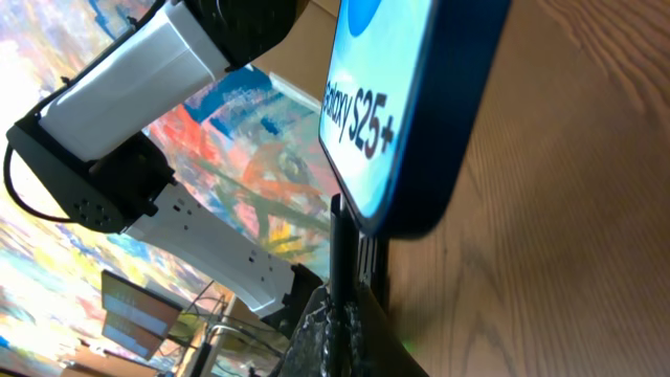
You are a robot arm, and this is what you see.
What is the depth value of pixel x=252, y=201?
123.9 centimeters.
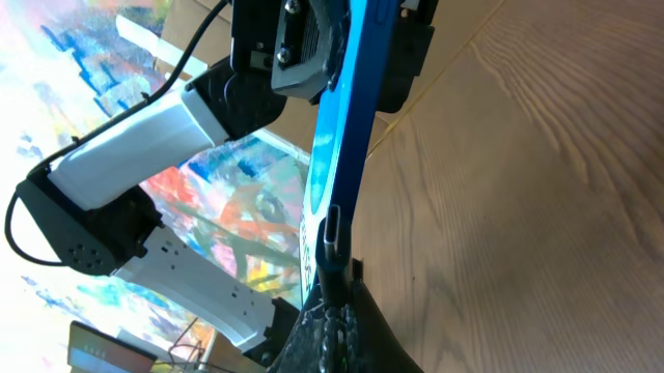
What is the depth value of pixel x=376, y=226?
69.1 centimeters.
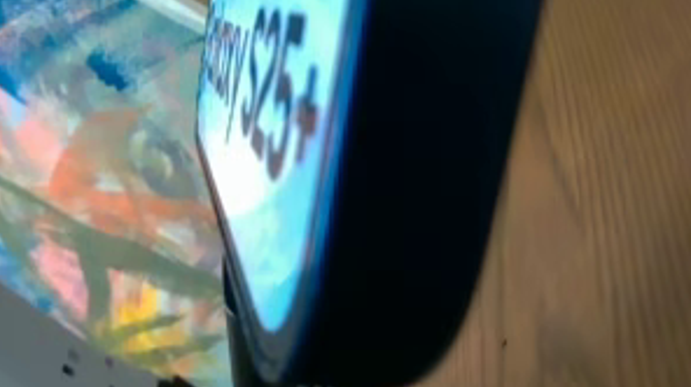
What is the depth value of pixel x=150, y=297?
126.7 centimeters.
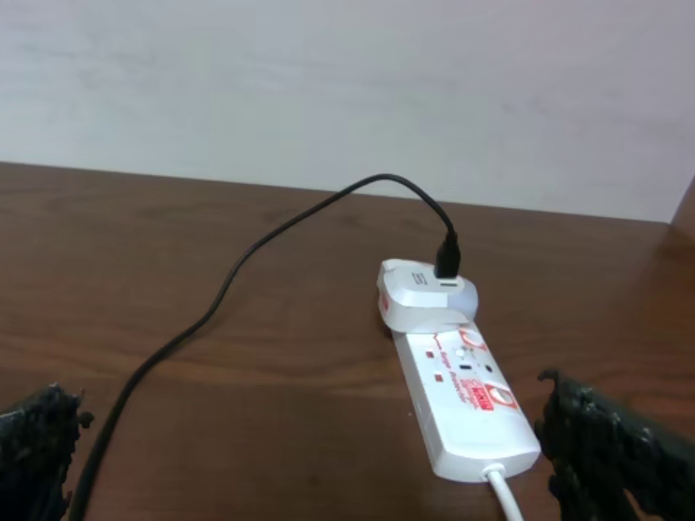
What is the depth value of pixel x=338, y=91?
56.1 centimeters.
